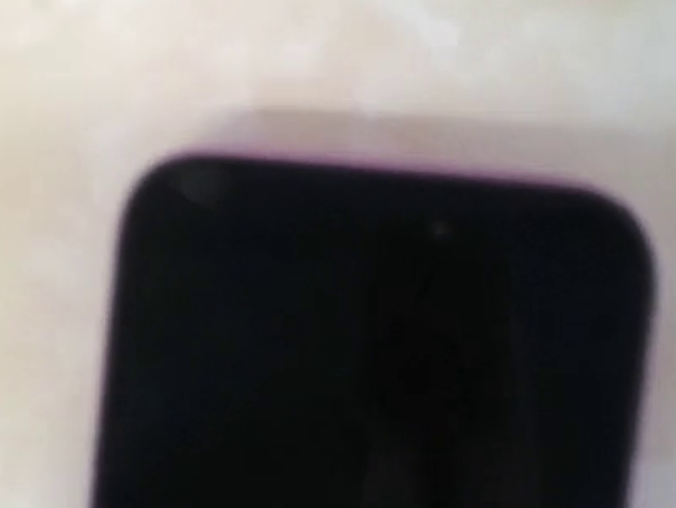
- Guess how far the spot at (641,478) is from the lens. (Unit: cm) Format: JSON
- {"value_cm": 11.3}
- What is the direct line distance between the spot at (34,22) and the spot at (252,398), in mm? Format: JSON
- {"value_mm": 67}
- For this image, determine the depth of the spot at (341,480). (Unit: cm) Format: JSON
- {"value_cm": 11.3}
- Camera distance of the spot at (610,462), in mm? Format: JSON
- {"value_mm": 109}
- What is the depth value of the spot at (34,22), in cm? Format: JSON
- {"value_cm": 12.5}
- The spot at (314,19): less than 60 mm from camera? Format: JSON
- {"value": false}
